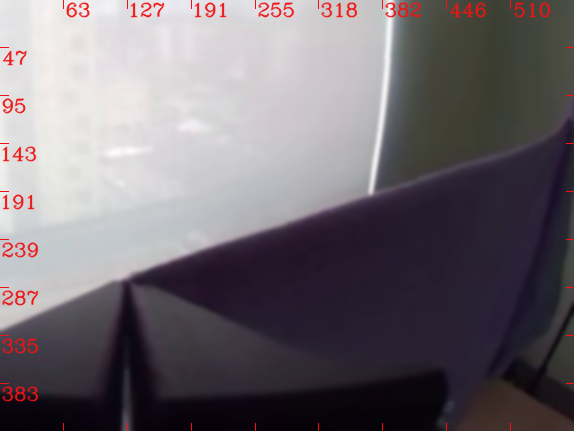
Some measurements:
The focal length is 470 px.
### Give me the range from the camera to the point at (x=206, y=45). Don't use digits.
eighty-two centimetres

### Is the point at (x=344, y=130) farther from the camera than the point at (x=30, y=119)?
yep

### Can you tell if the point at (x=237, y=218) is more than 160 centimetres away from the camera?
nope

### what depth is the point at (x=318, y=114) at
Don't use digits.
one hundred eleven centimetres

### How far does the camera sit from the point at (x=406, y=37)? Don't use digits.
one hundred twenty-three centimetres

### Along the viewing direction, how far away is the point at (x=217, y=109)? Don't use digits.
eighty-nine centimetres

